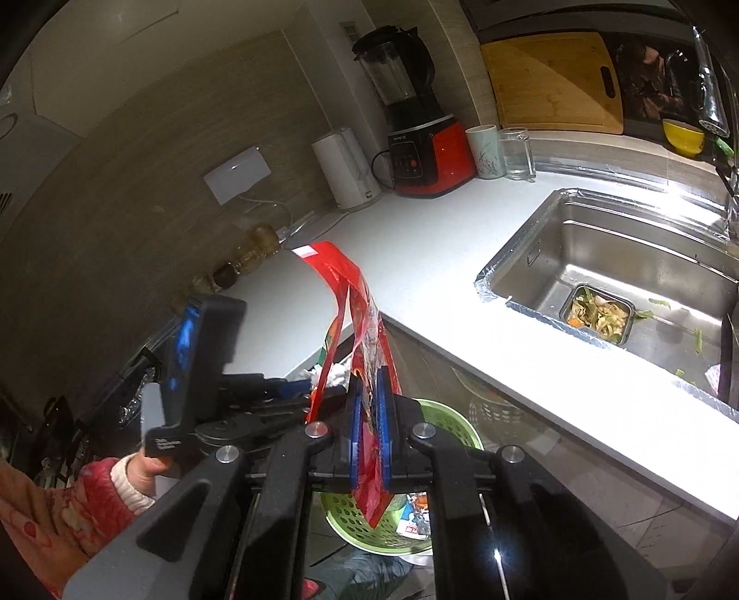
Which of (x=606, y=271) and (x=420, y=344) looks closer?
(x=420, y=344)

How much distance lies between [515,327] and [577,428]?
0.468ft

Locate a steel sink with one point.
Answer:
(614, 259)

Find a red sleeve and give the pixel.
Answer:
(99, 492)

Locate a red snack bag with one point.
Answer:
(365, 319)

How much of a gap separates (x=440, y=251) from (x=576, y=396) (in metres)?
0.335

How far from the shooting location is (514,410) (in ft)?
0.942

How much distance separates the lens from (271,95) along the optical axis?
0.701m

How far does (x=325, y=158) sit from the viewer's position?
74.7 centimetres

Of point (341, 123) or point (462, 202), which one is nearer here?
point (462, 202)

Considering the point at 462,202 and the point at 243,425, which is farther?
the point at 462,202

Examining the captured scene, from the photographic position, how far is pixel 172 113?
55.2 cm

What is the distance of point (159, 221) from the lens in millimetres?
658

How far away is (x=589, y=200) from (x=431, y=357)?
48.3 centimetres

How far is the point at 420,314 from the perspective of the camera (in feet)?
1.263

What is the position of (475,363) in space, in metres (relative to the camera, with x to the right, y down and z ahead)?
(0.116, 0.064, 0.290)

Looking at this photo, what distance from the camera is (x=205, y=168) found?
68.5cm

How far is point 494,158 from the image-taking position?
0.604 metres

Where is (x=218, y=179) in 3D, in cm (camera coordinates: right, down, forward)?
(-43.9, -36.4, 69.1)

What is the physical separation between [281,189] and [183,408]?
33.54 inches
